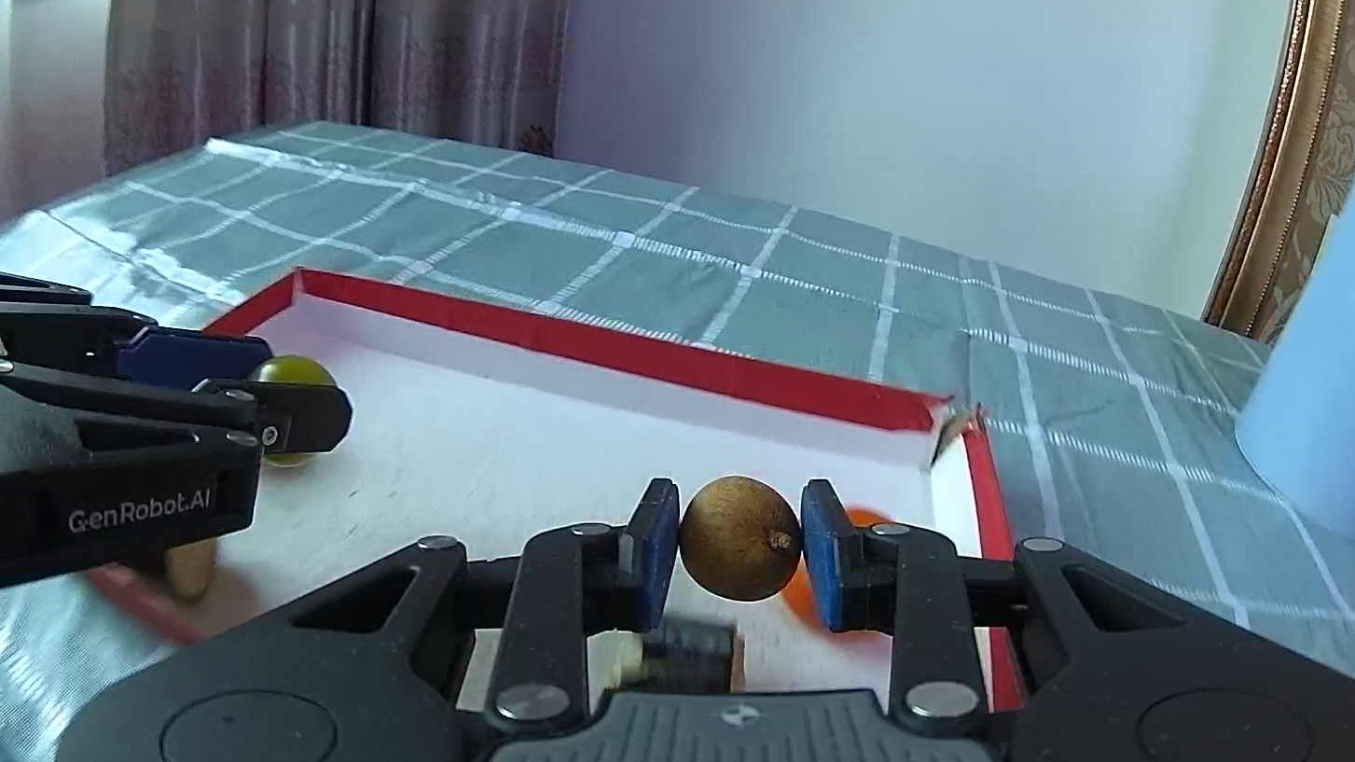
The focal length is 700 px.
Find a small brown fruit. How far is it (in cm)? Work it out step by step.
Location: (738, 531)
Edge pixels: (716, 594), (765, 484)
Span in the image = √((765 − 716)² + (594 − 484)²) = 120 px
True span ≈ 2.4 cm
Distance = focal length × true span ÷ span in the image = 700 × 2.4 ÷ 120 = 14.0 cm
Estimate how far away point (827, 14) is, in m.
1.04
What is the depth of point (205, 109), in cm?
75.6
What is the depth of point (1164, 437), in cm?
36.0
